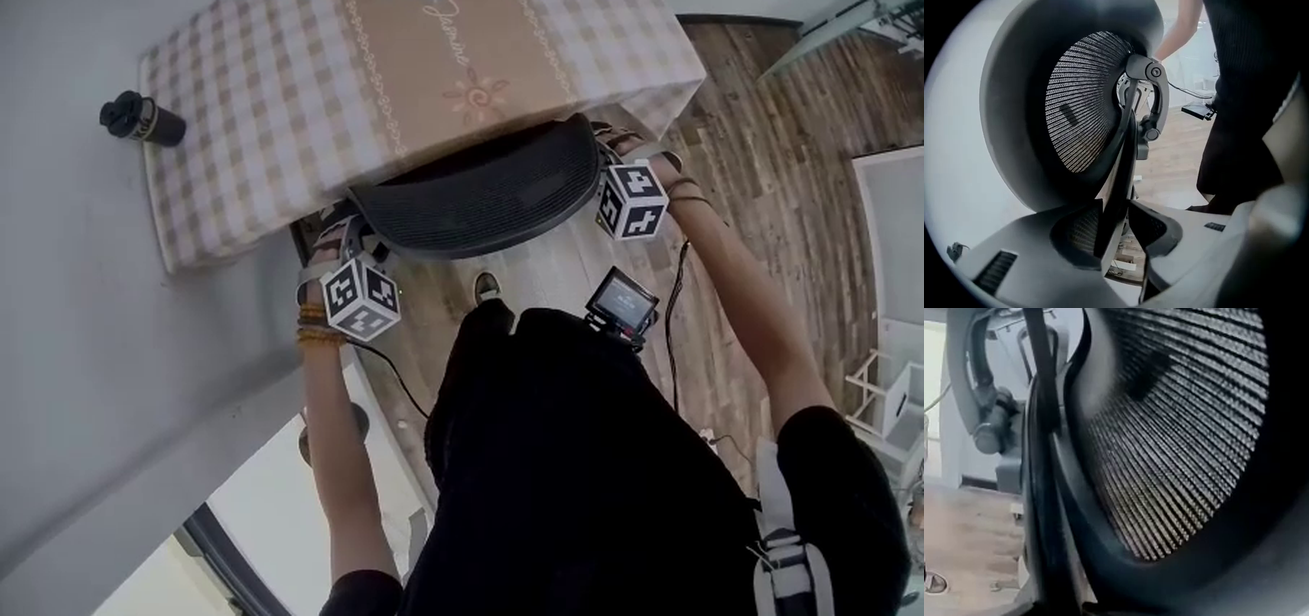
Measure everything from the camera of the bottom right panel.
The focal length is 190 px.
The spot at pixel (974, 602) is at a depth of 57.1 centimetres.
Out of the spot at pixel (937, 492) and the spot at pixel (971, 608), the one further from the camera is the spot at pixel (937, 492).
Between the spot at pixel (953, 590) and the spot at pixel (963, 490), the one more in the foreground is the spot at pixel (953, 590).
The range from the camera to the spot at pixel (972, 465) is 93.3 centimetres.
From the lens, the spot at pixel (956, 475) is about 89.0 centimetres away.
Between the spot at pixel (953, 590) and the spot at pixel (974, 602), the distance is 12.3 centimetres.
